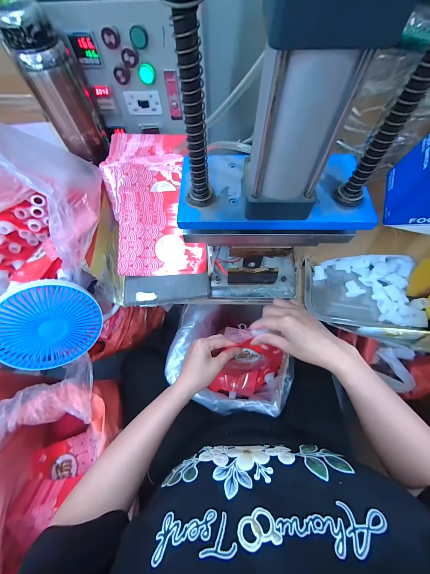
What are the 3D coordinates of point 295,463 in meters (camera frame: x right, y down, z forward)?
(0.085, 0.186, 0.235)

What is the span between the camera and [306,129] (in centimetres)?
18.3

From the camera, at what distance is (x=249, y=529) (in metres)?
0.185

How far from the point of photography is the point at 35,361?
398 millimetres

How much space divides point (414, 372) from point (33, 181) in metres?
1.178

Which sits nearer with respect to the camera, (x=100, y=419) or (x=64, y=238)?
(x=64, y=238)

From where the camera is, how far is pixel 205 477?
22.2cm

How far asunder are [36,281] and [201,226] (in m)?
0.315

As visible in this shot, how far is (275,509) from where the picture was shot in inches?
7.76

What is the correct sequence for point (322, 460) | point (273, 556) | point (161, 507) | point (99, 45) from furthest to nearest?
point (99, 45), point (322, 460), point (161, 507), point (273, 556)

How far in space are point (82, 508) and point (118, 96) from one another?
710mm

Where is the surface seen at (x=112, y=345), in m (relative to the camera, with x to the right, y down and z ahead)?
(-0.295, 0.169, 0.642)

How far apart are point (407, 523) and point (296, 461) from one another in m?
0.091

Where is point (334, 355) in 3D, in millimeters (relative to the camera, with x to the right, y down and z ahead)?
(166, 96, 309)

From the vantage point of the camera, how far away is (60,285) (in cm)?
38.6

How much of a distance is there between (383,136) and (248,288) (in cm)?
32.3

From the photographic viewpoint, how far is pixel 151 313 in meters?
0.769

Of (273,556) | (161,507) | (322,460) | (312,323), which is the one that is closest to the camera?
(273,556)

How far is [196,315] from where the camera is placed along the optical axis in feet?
1.870

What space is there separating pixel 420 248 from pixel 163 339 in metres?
0.697

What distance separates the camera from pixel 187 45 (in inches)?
6.04

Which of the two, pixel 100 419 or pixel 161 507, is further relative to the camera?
pixel 100 419

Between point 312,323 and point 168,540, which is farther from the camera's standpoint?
point 312,323
